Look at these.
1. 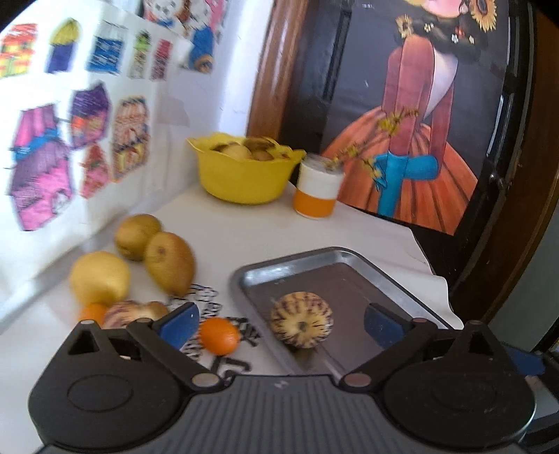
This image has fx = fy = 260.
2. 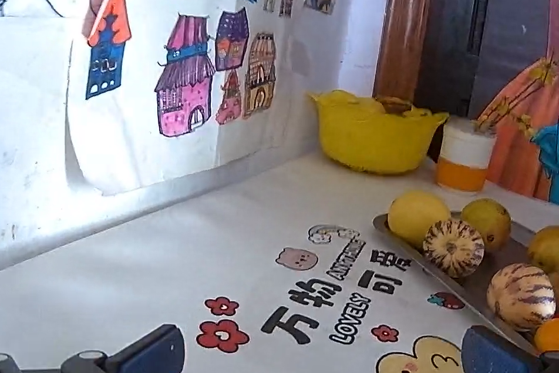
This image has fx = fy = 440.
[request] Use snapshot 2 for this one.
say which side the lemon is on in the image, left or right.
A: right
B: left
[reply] A
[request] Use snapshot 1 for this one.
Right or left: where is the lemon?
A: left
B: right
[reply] A
